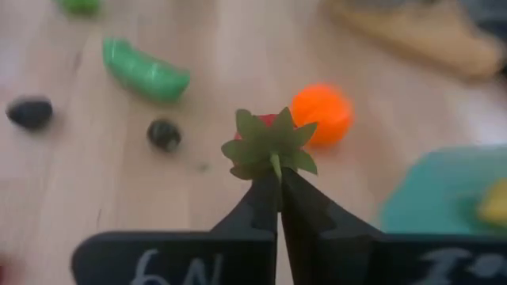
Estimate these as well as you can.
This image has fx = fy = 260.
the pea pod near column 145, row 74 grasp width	3.2 cm
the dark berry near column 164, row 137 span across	2.5 cm
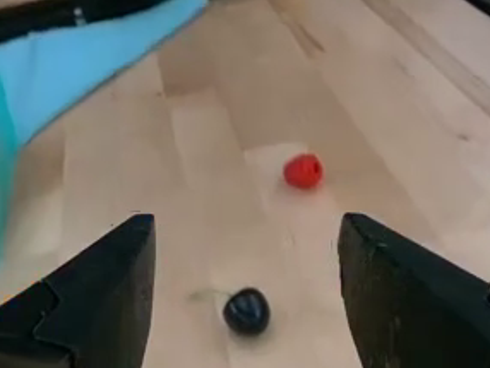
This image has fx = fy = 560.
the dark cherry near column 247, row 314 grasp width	2.4 cm
